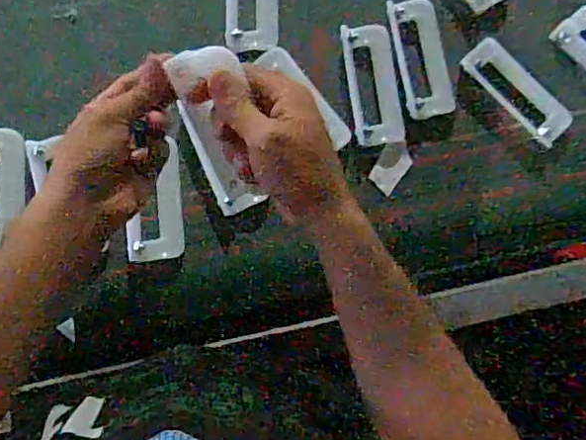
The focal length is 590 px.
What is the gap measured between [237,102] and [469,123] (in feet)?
1.000

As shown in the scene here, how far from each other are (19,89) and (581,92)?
576 mm

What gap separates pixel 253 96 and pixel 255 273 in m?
0.196

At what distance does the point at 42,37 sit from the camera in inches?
23.31

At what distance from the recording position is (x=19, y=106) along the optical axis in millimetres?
569

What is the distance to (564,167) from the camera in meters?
0.652

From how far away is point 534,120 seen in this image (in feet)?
2.125

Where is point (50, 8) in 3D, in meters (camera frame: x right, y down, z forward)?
(-0.253, -0.221, 0.596)

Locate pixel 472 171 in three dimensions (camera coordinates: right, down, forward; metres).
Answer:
(0.177, -0.048, 0.641)

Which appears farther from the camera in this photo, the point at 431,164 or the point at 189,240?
the point at 431,164

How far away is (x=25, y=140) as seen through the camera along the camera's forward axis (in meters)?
0.543

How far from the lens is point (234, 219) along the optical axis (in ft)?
1.879

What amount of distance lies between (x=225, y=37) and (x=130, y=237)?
0.725 ft

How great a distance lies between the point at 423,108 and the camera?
62.7cm

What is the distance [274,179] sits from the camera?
447mm

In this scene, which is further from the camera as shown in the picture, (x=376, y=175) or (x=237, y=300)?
(x=376, y=175)

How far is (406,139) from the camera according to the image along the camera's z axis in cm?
62.6

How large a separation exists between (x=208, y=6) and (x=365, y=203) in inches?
10.08

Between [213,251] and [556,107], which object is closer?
[213,251]

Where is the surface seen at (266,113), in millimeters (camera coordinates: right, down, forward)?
(-20, -74, 420)

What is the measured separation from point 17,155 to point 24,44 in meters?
0.126
